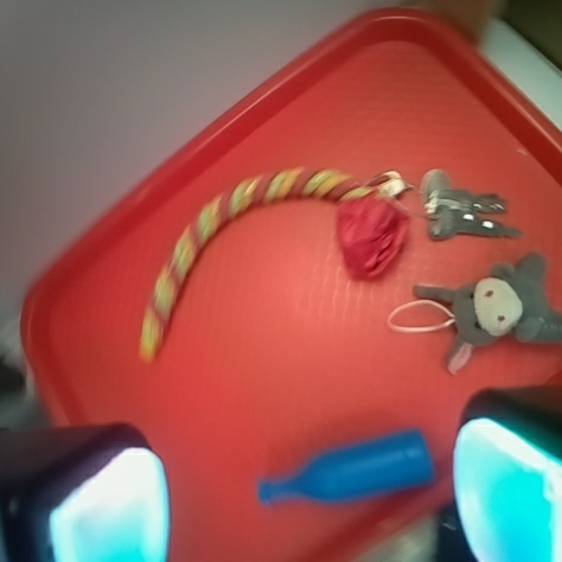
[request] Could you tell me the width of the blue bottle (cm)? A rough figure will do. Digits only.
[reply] 3
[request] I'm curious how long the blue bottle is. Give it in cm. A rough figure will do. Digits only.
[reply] 11
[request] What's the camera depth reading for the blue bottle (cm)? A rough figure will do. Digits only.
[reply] 23
